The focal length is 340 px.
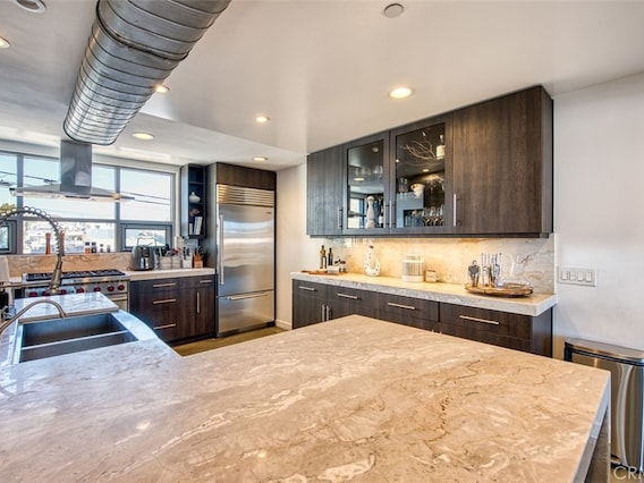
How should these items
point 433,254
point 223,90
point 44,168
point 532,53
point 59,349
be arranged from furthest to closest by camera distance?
point 44,168 > point 433,254 > point 223,90 > point 532,53 > point 59,349

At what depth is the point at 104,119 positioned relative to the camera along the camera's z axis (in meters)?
2.19

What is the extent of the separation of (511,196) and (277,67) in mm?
1732

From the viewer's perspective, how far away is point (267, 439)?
68 cm

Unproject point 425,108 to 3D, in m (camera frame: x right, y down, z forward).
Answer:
(0.78, -1.00, 2.55)

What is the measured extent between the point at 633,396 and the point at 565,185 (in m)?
1.33

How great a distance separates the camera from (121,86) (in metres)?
1.73

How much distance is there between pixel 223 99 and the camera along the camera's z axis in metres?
2.35

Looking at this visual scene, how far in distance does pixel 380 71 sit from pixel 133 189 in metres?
3.72

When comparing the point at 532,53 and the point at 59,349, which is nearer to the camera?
the point at 59,349

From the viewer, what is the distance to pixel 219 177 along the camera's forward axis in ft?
14.2

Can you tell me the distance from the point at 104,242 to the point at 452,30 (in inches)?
170

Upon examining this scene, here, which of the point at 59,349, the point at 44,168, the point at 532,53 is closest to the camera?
the point at 59,349

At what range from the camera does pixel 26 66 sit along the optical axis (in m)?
1.88

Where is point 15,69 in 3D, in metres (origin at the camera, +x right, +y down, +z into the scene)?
(-1.77, -0.99, 1.92)

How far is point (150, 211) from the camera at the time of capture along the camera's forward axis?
4519 millimetres

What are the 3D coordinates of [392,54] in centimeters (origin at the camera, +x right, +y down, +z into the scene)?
(37, -99, 179)

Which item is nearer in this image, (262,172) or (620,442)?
(620,442)

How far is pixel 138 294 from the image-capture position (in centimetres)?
371

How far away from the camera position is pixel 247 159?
4.18 metres

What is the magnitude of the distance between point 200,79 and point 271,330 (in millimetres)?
3479

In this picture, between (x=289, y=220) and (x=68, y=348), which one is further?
(x=289, y=220)

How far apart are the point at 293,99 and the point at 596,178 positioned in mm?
2084
